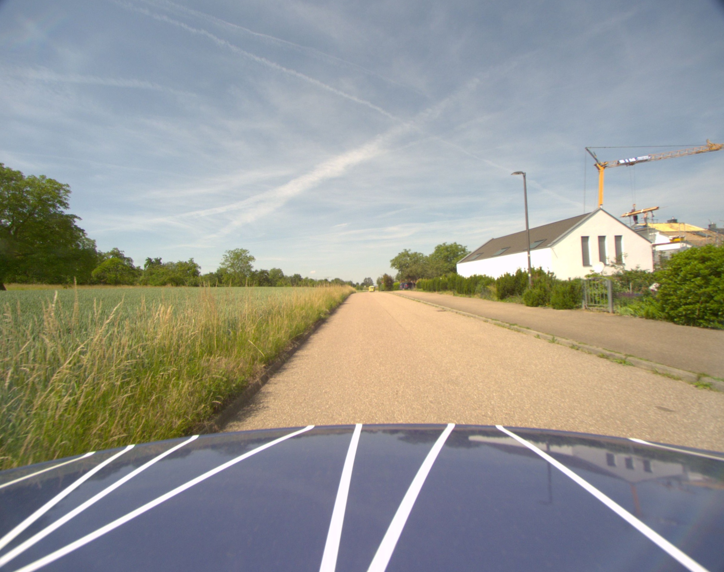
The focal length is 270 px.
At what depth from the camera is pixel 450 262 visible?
51146 millimetres

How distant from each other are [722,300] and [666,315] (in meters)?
1.16

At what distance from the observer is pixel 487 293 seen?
1730 cm

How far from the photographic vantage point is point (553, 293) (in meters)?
11.5

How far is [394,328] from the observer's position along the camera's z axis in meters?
9.98

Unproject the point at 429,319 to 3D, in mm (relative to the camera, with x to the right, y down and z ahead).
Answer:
(2953, 1491, 12071)

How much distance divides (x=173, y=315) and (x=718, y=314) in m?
12.3

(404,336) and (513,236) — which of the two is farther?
(513,236)

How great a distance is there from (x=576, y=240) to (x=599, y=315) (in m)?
14.5

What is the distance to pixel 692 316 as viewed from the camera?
20.5ft

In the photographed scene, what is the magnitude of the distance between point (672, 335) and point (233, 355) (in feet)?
30.9

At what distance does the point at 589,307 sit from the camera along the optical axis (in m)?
10.3

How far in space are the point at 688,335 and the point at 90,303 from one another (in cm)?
1786

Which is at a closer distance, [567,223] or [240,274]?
[567,223]

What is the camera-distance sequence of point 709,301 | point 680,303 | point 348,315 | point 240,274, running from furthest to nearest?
point 240,274
point 348,315
point 680,303
point 709,301

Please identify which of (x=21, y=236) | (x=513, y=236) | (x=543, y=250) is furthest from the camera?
(x=21, y=236)

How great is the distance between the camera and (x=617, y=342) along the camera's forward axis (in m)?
6.06

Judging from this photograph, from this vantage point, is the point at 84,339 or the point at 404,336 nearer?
the point at 84,339

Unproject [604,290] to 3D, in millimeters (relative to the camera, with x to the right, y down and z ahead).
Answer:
(8802, 174, 10000)

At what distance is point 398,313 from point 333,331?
5.69 m

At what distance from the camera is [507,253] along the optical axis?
25454mm

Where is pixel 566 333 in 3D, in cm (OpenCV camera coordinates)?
(542, 127, 726)

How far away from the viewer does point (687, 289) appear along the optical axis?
21.0 feet
